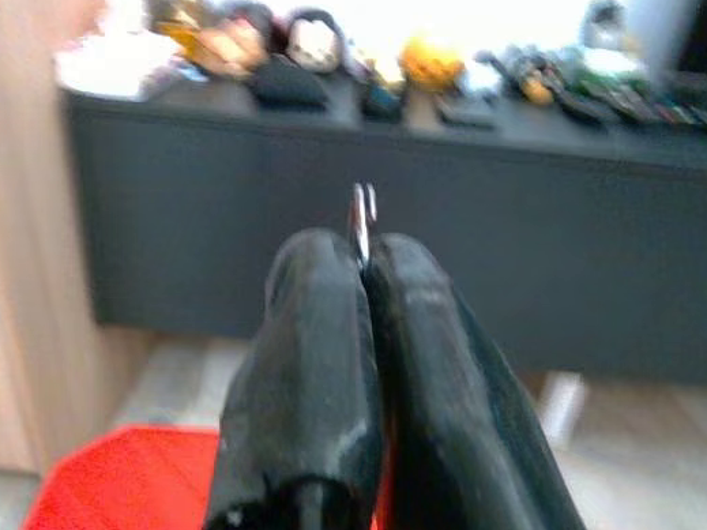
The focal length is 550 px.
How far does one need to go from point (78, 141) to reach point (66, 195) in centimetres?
7.4

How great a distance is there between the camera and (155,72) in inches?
27.64

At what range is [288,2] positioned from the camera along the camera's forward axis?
37.76 inches

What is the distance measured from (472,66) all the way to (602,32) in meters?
0.289

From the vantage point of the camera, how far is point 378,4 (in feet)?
3.159

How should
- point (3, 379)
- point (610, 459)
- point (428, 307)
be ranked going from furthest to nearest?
point (610, 459) > point (3, 379) > point (428, 307)

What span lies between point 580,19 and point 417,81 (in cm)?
32.5

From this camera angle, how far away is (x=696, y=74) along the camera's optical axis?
88.3cm

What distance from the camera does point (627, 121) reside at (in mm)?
819

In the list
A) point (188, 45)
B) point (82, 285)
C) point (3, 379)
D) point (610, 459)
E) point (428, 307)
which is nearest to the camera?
point (428, 307)

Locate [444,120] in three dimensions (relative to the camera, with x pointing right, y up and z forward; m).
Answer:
(0.120, 0.192, 0.727)

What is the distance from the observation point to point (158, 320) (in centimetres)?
80.3

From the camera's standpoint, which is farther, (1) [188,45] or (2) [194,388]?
(2) [194,388]

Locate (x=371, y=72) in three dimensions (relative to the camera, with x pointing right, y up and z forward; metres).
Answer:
(0.022, 0.251, 0.707)

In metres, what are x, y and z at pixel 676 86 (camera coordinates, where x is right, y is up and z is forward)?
(0.520, 0.289, 0.900)

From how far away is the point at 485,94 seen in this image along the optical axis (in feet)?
2.828

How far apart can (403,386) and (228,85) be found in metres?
0.783

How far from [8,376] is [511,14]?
3.182 feet

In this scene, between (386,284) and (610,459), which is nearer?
(386,284)

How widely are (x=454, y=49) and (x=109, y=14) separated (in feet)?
1.764

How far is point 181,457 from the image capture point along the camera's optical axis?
0.359 m

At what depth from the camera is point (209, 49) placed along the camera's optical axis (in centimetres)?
81.5

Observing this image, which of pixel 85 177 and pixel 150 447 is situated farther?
pixel 85 177
